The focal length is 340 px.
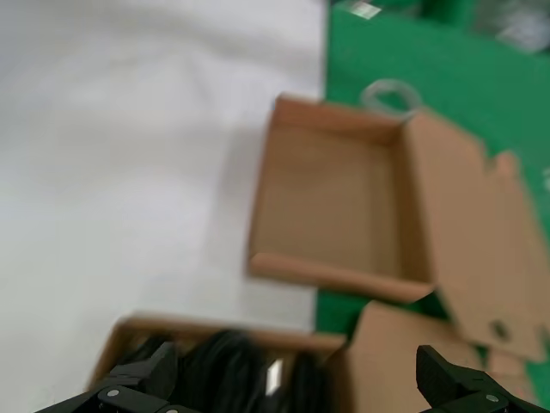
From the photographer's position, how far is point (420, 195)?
398 mm

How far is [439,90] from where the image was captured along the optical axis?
616mm

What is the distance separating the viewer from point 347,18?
70.2 centimetres

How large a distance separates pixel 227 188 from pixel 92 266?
6.60 inches

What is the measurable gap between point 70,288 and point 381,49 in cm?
65.6

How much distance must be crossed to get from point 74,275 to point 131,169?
0.14 m

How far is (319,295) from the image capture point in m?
0.36

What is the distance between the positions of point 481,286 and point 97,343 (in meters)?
0.39

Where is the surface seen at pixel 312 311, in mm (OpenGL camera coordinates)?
(37, -106, -346)

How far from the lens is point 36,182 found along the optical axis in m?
0.37

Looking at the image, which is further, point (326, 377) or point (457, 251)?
point (457, 251)

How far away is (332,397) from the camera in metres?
0.29

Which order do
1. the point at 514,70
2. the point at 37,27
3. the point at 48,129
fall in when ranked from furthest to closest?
the point at 514,70, the point at 37,27, the point at 48,129

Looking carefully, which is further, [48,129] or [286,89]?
[286,89]

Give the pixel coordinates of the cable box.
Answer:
(216, 328)

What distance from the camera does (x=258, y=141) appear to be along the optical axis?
465mm

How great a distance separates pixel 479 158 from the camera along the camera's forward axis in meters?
0.51

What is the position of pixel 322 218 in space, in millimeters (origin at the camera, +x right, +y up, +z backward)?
(56, -11, -410)
